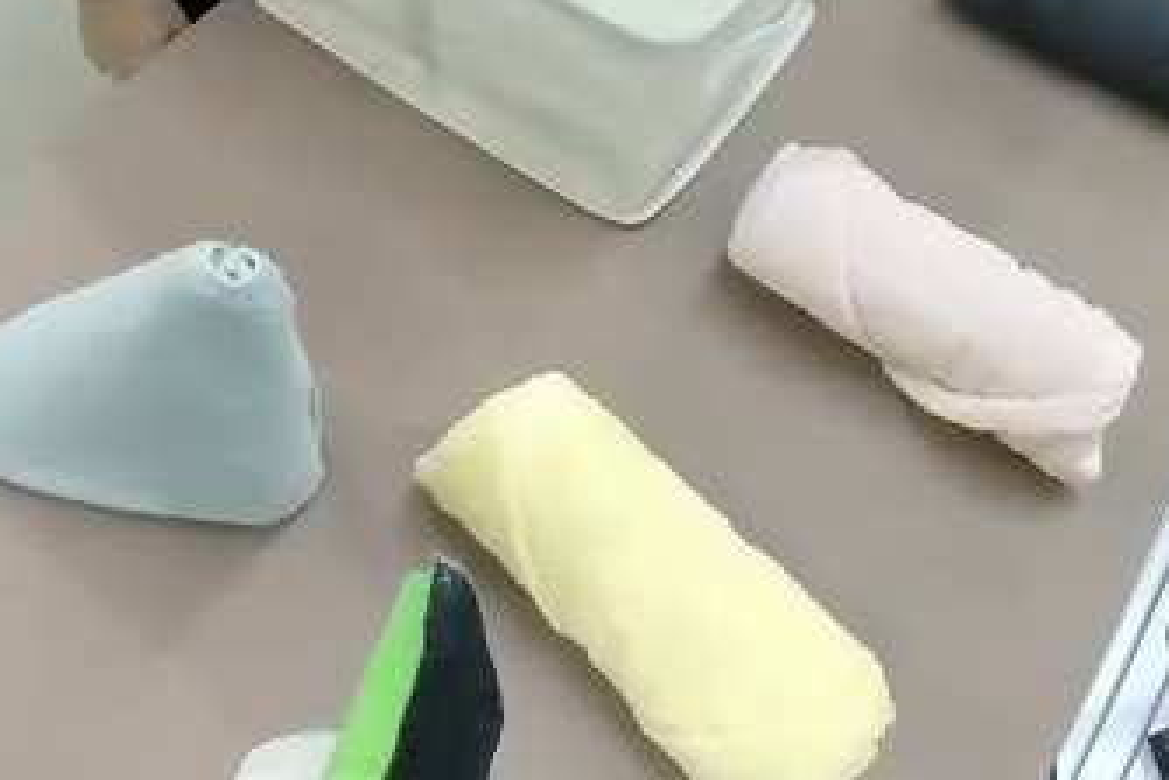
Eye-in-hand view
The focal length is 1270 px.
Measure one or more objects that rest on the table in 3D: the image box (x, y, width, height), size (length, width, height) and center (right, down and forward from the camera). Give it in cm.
- pink rolled towel: [728, 143, 413, 340]; [21.3, 6.8, 7.4]; [16.8, -2.8, 60.7] cm

